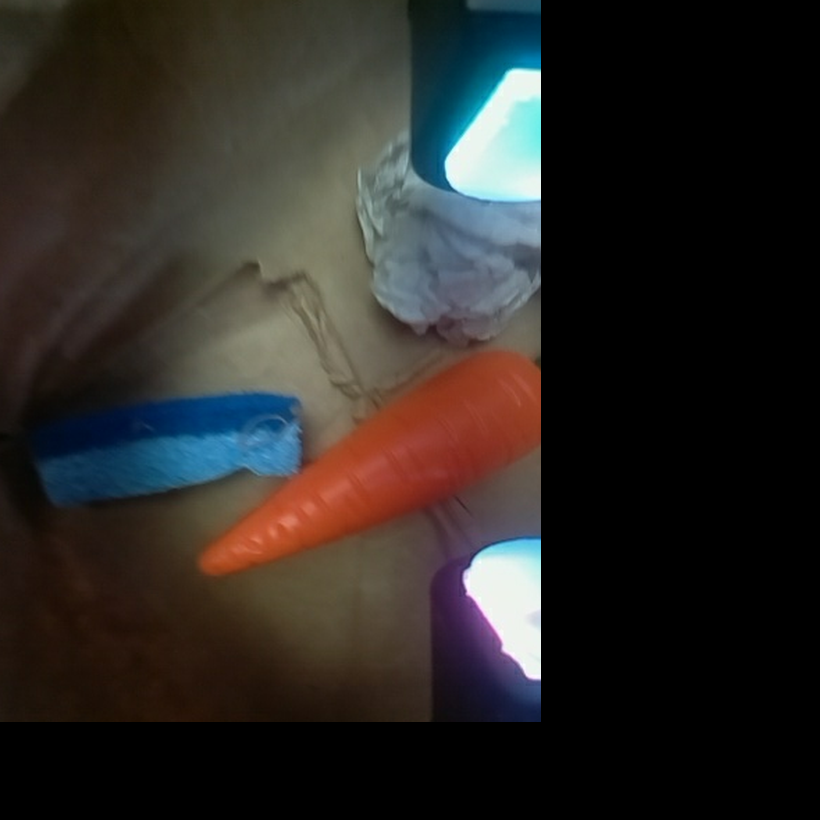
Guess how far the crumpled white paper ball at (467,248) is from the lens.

0.105 metres

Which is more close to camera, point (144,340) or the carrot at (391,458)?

the carrot at (391,458)

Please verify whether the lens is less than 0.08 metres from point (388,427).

no

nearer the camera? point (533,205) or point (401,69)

point (533,205)

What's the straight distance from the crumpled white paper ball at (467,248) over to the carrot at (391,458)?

0.052 metres

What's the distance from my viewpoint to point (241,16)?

0.114 metres

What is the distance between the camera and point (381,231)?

0.122 metres

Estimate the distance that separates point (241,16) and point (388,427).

0.108 metres

